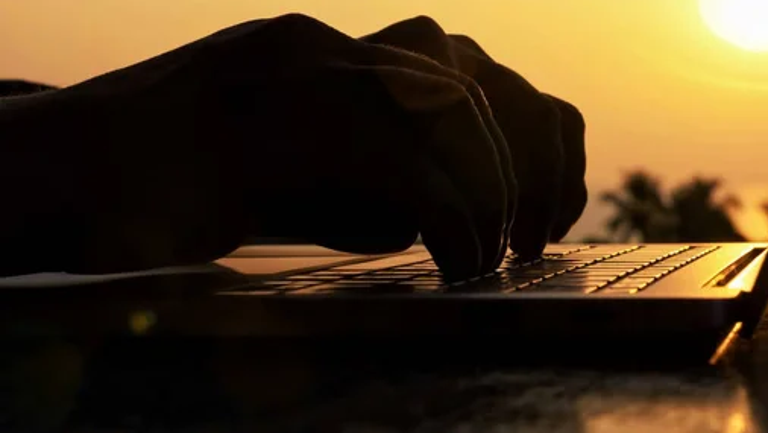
Looking at this photo, what's the depth of the laptop keyboard, in cm? A rough figure will do. Use a full sentence.
Answer:
Along the camera's viewing axis, the laptop keyboard is 48 cm out.
